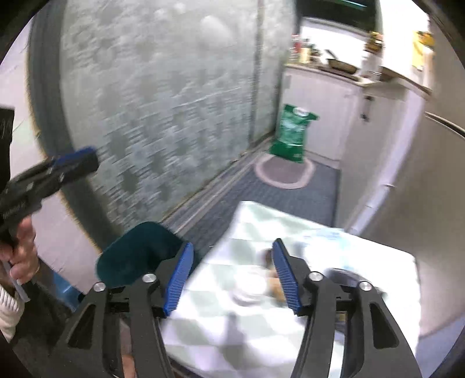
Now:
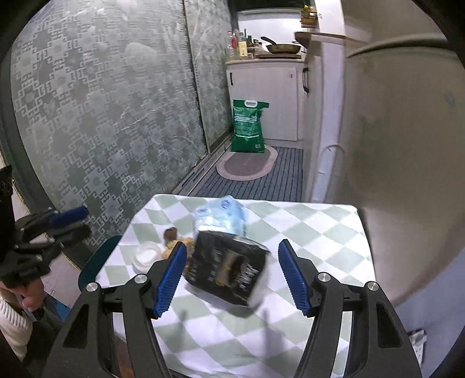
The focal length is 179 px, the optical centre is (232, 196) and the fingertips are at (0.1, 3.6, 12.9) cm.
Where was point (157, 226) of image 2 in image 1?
[251, 244]
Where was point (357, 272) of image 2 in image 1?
[409, 310]
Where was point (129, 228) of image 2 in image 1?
[225, 243]
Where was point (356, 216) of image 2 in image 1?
[413, 264]
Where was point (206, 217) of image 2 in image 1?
[311, 245]
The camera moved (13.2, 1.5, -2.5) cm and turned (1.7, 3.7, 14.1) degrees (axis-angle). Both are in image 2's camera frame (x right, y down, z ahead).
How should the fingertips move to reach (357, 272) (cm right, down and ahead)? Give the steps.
Match in image 1: (409, 310)
Lens distortion: too large to triangulate
Estimated depth: about 13.6 cm
Right of the camera: about 12.8 cm
Down from the camera: about 7.8 cm
From the fingertips = (right, down, depth) - fingertips = (12.8, 7.8, 13.6) - (0.1, 3.6, 12.9) = (12.7, 4.2, 0.7) cm
Between the fingers? no
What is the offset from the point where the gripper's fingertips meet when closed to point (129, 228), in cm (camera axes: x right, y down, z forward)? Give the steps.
Match in image 1: (225, 243)
Lens distortion: too large to triangulate
Estimated depth: about 21.1 cm
Right of the camera: about -14.0 cm
Down from the camera: about 4.4 cm
From the fingertips = (right, down, depth) - fingertips = (-14.0, 4.4, 21.1) - (0.1, 3.6, 12.9) = (-14.1, 0.8, 8.2) cm
Between the fingers? no
